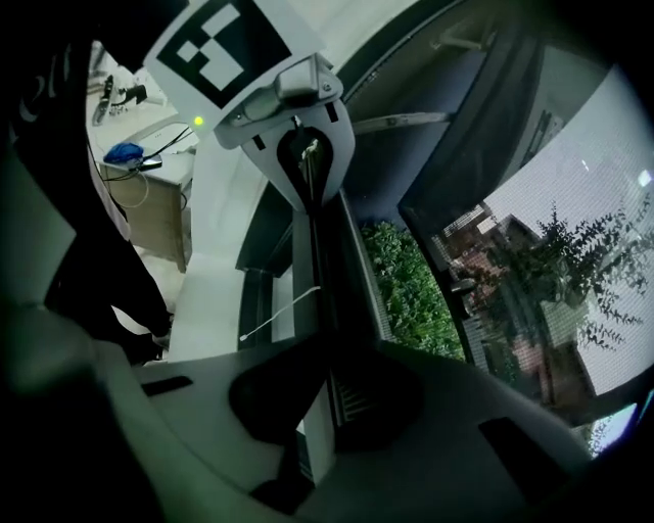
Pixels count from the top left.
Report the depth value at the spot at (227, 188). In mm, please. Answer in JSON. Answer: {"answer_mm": 419}
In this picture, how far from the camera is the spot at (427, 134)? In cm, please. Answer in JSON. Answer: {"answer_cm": 30.8}
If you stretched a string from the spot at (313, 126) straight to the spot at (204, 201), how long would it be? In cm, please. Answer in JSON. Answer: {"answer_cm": 54.1}
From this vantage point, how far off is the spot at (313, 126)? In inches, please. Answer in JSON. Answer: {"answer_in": 4.2}
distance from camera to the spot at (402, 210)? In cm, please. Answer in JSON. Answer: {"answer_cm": 47.8}
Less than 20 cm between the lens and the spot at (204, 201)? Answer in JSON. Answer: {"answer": false}
